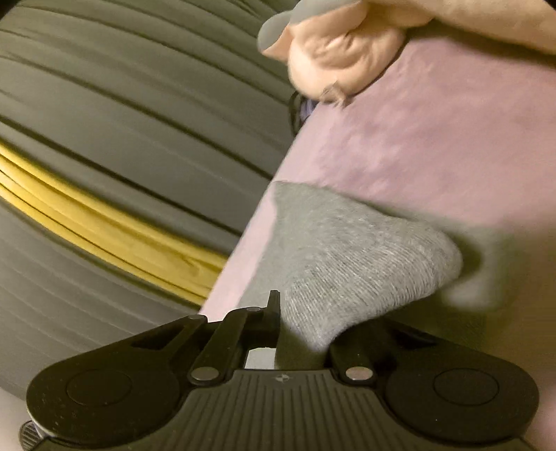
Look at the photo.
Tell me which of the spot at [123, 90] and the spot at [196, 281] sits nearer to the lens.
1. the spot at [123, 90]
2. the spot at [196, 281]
1. the spot at [123, 90]
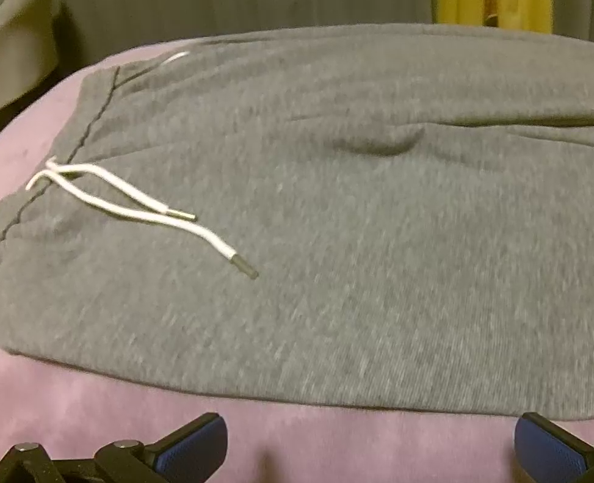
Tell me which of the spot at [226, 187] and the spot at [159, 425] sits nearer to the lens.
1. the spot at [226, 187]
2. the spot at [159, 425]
2. the spot at [159, 425]
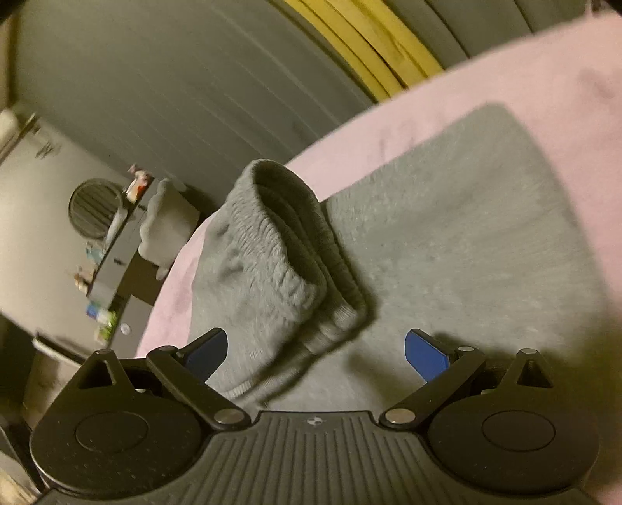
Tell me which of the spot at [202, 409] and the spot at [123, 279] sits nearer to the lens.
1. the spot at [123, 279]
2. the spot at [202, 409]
2. the spot at [202, 409]
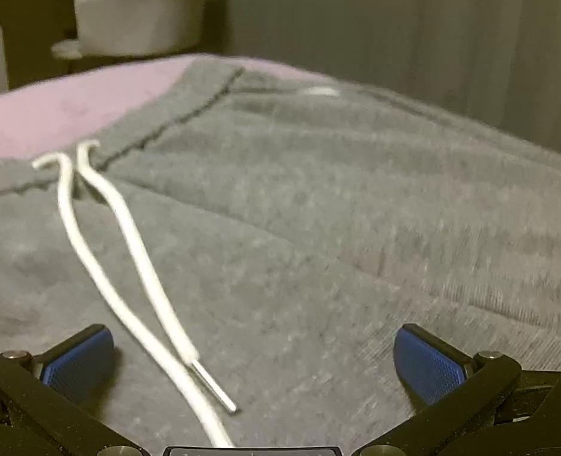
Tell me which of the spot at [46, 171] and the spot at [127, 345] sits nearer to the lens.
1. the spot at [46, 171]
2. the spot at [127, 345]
2. the spot at [127, 345]
